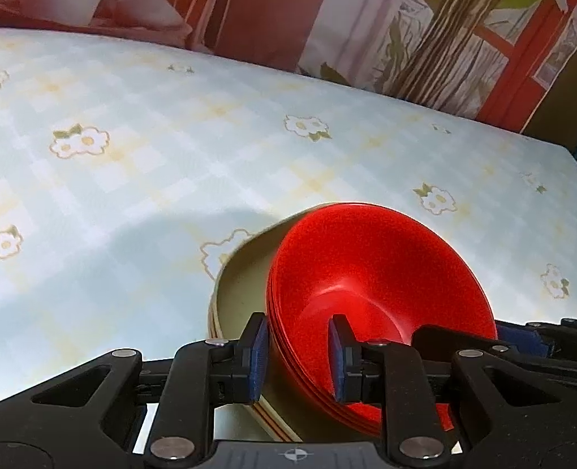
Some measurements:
Out of the surface at (x=86, y=91) and the surface at (x=535, y=14), the one further from the camera is the surface at (x=535, y=14).
The surface at (x=446, y=29) has a depth from the camera of 49.9 cm.
From the viewpoint of this photo, the surface at (x=289, y=369) is 15.0 cm away.
Between the surface at (x=64, y=154) and the surface at (x=396, y=9), the more distant from the lens is the surface at (x=396, y=9).
